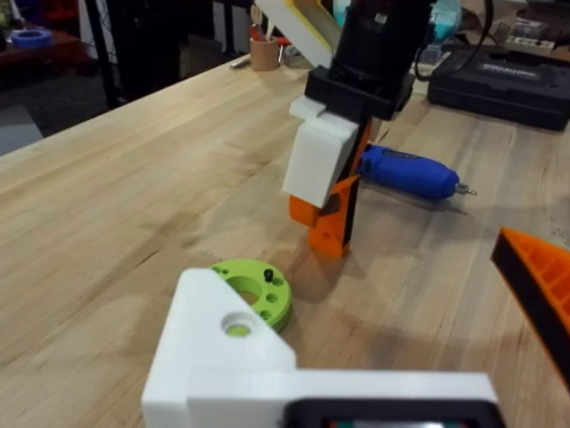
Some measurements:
(1) Judging from the image, how far is the white tipless bracket at [219, 345] from point [31, 388]? Reply in plain English.
Solution: About 28 centimetres apart.
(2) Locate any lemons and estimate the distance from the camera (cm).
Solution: No lemons in view, so I can't say.
(3) Quick check: how far is point [108, 23] from point [397, 244]? Reply in plain English.
Solution: It comes to 237 centimetres.
